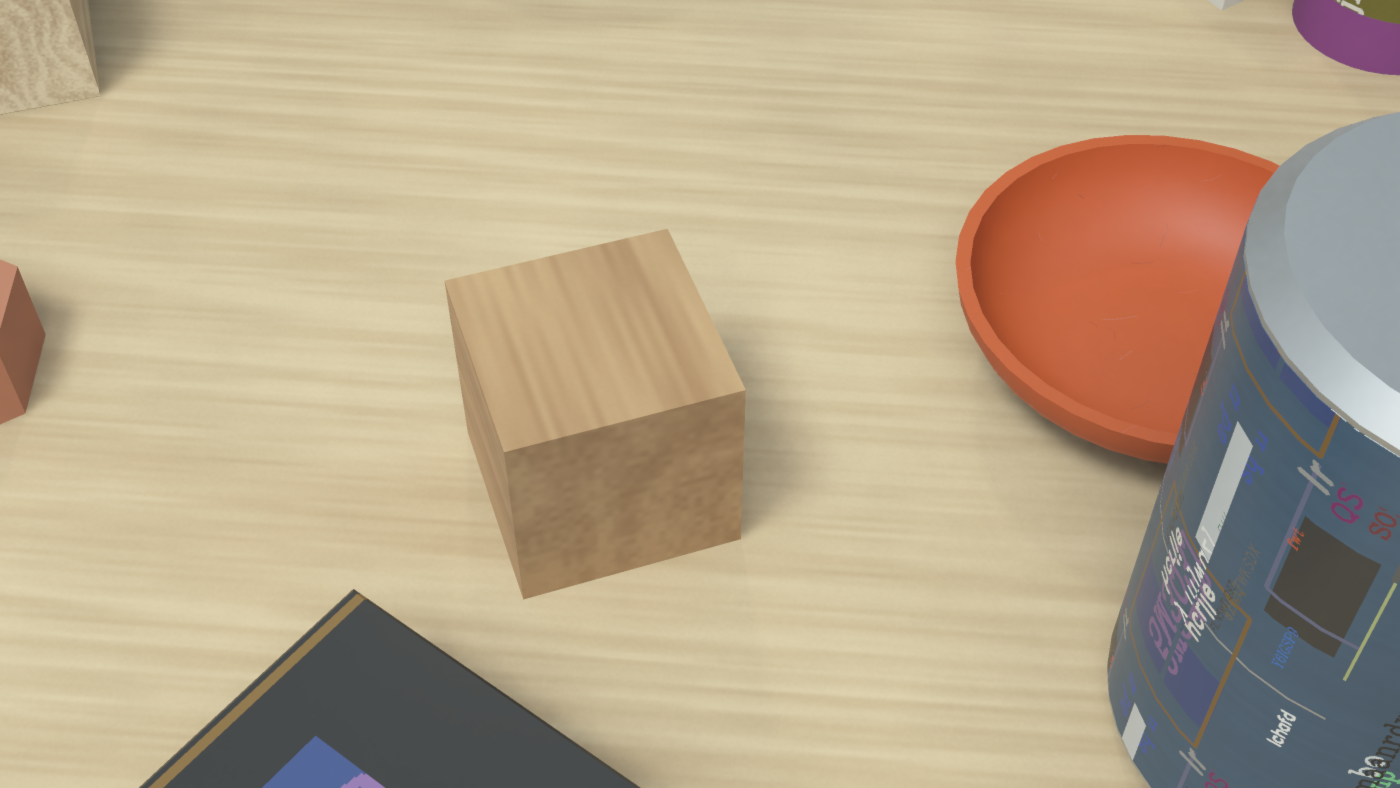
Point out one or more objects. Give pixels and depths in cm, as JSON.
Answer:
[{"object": "block", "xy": [599, 410], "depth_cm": 29.2}]

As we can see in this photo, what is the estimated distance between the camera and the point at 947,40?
431 millimetres

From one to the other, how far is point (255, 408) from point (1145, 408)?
0.592 ft

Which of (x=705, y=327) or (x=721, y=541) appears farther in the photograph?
(x=721, y=541)

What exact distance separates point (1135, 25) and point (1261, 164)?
0.276 feet

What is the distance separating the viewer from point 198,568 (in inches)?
12.69

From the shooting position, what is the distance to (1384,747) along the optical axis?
0.24 metres

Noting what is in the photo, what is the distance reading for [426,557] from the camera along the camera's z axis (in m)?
0.32

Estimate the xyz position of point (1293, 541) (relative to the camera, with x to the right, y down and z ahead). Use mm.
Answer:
(79, 20, 227)

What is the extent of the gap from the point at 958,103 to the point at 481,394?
16.9 cm

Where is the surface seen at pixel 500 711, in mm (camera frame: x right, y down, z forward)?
(-31, 50, 269)

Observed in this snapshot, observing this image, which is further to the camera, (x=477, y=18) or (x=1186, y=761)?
(x=477, y=18)

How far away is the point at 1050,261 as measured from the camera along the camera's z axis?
1.211 ft

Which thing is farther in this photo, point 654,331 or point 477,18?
point 477,18

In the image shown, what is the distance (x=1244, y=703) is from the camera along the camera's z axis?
0.25 metres

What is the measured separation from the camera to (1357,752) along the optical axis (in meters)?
0.24

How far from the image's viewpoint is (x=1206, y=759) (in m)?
0.27

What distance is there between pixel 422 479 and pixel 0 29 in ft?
0.52
